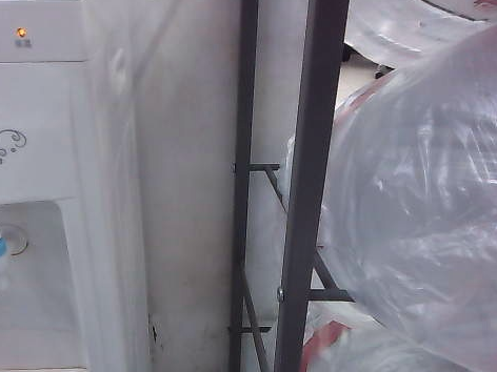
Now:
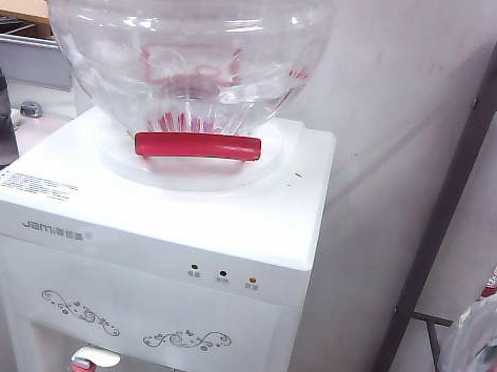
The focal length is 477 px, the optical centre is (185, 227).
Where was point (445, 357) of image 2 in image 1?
[283, 180]
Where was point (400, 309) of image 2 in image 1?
[239, 165]
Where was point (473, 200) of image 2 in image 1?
[272, 23]
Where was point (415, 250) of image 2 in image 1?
[236, 96]
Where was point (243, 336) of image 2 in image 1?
[37, 125]
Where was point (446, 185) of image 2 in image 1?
[243, 7]
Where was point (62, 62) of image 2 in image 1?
out of view
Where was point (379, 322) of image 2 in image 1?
[225, 190]
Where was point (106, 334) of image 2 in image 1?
out of view
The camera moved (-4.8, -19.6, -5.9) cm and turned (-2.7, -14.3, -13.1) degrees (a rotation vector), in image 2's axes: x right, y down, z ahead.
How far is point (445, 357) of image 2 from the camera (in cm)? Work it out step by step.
Same point in image 1: (283, 180)
Lens distortion: small
With the camera's turn undone = (283, 180) rotated by (2.7, 14.3, 13.1) degrees = (429, 192)
Disparity in y = 192 - 357 = -165 px
Pixels from centre = 192 - 227 = -35 px
Depth = (focal length · move down - pixels from centre · move ahead) / disparity = (477 · (-19.6) - (-35) · (-5.9)) / (-165) = (-9349.2 - 206.5) / (-165) = -9555.7 / (-165) = 57.9 cm
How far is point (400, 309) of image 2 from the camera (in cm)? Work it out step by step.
Same point in image 1: (239, 165)
Lens distortion: small
With the camera's turn undone = (239, 165) rotated by (2.7, 14.3, 13.1) degrees = (382, 166)
Disparity in y = 166 - 309 = -143 px
Pixels from centre = 166 - 227 = -61 px
Depth = (focal length · move down - pixels from centre · move ahead) / disparity = (477 · (-19.6) - (-61) · (-5.9)) / (-143) = (-9349.2 - 359.9) / (-143) = -9709.1 / (-143) = 67.9 cm
